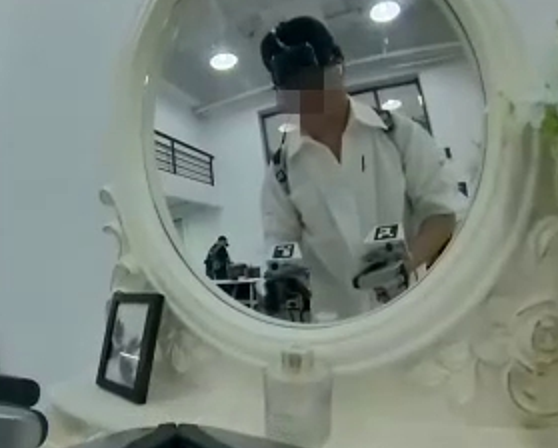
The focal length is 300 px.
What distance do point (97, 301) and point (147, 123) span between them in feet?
1.206

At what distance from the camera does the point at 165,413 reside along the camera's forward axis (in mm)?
306

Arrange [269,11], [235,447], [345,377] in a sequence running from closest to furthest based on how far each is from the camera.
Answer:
[235,447]
[345,377]
[269,11]

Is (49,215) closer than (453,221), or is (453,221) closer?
(453,221)

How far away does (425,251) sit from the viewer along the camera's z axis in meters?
0.330

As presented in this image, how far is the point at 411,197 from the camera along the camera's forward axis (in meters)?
0.353

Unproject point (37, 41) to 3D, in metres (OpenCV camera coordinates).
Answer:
(-0.679, -0.614, 0.688)

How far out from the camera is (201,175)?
0.457m

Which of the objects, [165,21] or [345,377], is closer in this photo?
[345,377]

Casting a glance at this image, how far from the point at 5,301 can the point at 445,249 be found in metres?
1.190

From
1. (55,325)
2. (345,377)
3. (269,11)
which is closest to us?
(345,377)

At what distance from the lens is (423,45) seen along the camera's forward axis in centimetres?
34.9

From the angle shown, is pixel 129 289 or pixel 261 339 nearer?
pixel 261 339

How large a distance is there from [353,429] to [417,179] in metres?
0.274

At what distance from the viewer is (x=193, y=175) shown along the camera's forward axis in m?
0.461

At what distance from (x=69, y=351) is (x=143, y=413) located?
435mm

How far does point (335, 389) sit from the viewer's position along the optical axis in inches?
11.83

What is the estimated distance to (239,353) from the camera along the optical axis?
0.347m

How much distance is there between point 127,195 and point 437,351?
1.493ft

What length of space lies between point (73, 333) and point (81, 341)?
3.7 centimetres

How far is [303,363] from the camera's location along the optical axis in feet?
0.879

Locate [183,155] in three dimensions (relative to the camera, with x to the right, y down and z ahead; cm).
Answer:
(-14.7, -11.4, 46.8)

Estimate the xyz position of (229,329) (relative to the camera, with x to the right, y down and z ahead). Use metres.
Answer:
(-0.057, 0.128, 0.352)
